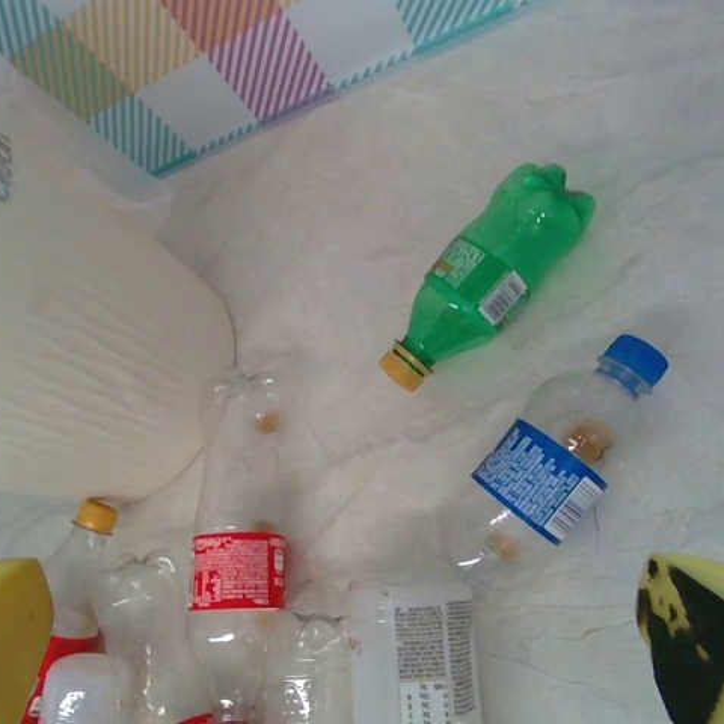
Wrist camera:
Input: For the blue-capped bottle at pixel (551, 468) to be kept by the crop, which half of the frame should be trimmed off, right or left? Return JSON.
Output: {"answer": "left"}
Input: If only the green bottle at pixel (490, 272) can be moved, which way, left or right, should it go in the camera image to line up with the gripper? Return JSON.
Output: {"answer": "left"}
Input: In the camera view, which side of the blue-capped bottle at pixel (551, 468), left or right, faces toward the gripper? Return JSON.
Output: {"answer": "left"}
